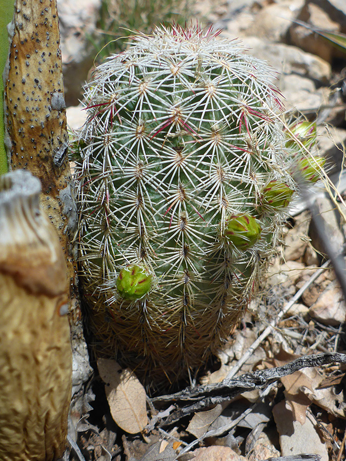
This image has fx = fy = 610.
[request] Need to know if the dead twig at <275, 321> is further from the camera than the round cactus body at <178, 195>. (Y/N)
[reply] Y.
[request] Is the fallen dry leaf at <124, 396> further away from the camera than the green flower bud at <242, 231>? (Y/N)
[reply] Y.
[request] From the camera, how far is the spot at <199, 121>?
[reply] The distance between the lens and the spot at <199, 121> is 18.8 centimetres.
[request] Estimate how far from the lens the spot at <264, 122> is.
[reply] The photo places the spot at <264, 122> at a depth of 19.6 centimetres.
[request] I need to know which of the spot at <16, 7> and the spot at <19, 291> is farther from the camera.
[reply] Between the spot at <19, 291> and the spot at <16, 7>, the one that lies farther from the camera is the spot at <16, 7>.
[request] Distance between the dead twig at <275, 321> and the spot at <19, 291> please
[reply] Taking depth into account, the dead twig at <275, 321> and the spot at <19, 291> are 13.4 centimetres apart.
